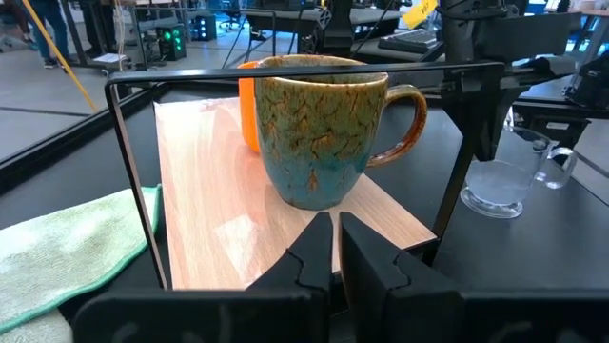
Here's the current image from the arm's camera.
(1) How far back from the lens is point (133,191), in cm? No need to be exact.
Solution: 13cm.
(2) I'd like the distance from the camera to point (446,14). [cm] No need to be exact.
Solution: 30cm.
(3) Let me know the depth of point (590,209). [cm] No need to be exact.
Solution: 39cm.
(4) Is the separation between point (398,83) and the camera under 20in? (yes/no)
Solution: Yes.
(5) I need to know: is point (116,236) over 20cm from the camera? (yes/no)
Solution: Yes.
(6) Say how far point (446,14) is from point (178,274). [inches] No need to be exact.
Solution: 13in.
